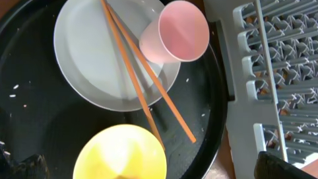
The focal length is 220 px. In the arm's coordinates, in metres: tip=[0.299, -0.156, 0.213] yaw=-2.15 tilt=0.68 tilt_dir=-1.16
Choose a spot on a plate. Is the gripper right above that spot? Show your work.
Plate: pixel (85, 55)
Where the gripper would land: (87, 126)
Offset right in the picture ≈ -0.005 m
Offset up in the picture ≈ 0.099 m
Picture right, in the arm's axes = (cos(yaw), sin(yaw)) = (cos(-2.15), sin(-2.15)) = (-0.547, -0.837)
Picture up, in the arm's axes = (-sin(yaw), cos(yaw)) = (0.837, -0.547)
Move = offset right * picture right + offset up * picture up = -0.005 * (-0.547, -0.837) + 0.099 * (0.837, -0.547) = (0.086, -0.050) m
Target = tip + move = (0.299, -0.156) + (0.086, -0.050) = (0.385, -0.206) m
Distance to move = sqrt(0.086^2 + (-0.050)^2) = 0.099 m
Lined up (within 0.02 m)? 0.099 >= 0.02, so no
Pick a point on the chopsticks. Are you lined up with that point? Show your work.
Chopsticks: pixel (130, 68)
Where the gripper would land: (87, 126)
Offset right in the picture ≈ 0.056 m
Offset up in the picture ≈ 0.083 m
Picture right, in the arm's axes = (cos(yaw), sin(yaw)) = (cos(-2.15), sin(-2.15)) = (-0.547, -0.837)
Picture up, in the arm's axes = (-sin(yaw), cos(yaw)) = (0.837, -0.547)
Move = offset right * picture right + offset up * picture up = 0.056 * (-0.547, -0.837) + 0.083 * (0.837, -0.547) = (0.039, -0.092) m
Target = tip + move = (0.299, -0.156) + (0.039, -0.092) = (0.338, -0.248) m
Distance to move = sqrt(0.039^2 + (-0.092)^2) = 0.100 m
Lined up (within 0.02 m)? 0.100 >= 0.02, so no
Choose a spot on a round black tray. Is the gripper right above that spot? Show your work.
Round black tray: pixel (28, 121)
Where the gripper would land: (87, 126)
Offset right in the picture ≈ -0.073 m
Offset up in the picture ≈ 0.009 m
Picture right, in the arm's axes = (cos(yaw), sin(yaw)) = (cos(-2.15), sin(-2.15)) = (-0.547, -0.837)
Picture up, in the arm's axes = (-sin(yaw), cos(yaw)) = (0.837, -0.547)
Move = offset right * picture right + offset up * picture up = -0.073 * (-0.547, -0.837) + 0.009 * (0.837, -0.547) = (0.047, 0.056) m
Target = tip + move = (0.299, -0.156) + (0.047, 0.056) = (0.346, -0.100) m
Distance to move = sqrt(0.047^2 + 0.056^2) = 0.073 m
Lined up (within 0.02 m)? 0.073 >= 0.02, so no
